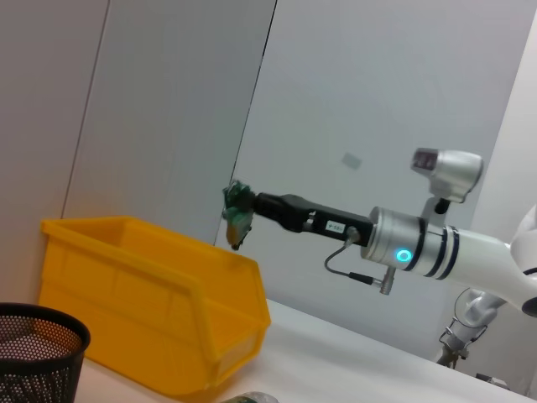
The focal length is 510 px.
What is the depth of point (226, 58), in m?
0.762
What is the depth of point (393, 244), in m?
0.556
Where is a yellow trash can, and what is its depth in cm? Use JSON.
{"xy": [152, 294], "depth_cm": 46.6}
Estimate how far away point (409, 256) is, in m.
0.559
